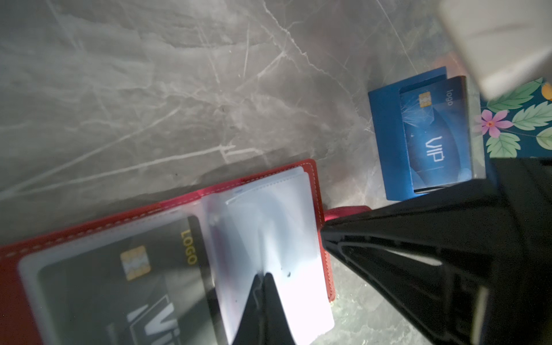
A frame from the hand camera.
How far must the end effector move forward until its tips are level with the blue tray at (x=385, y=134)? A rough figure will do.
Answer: Close to 0.12 m.
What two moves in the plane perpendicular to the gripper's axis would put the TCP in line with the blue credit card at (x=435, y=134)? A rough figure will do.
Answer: The alignment correction needed for the blue credit card at (x=435, y=134) in the end effector's frame is 0.15 m to the right and 0.04 m up.
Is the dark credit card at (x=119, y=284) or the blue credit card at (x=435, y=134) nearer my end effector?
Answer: Looks like the dark credit card.
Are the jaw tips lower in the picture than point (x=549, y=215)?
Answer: Yes.
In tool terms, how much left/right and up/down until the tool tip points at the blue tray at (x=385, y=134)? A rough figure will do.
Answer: Needs 0.11 m to the right and 0.04 m up to point at the blue tray at (x=385, y=134).
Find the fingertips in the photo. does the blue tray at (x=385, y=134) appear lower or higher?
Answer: In the photo, the blue tray at (x=385, y=134) appears higher than the fingertips.
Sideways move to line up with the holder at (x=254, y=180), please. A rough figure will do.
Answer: I'd say 0.01 m to the left.
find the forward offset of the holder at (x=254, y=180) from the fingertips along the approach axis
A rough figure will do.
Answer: About 0.04 m along the axis.
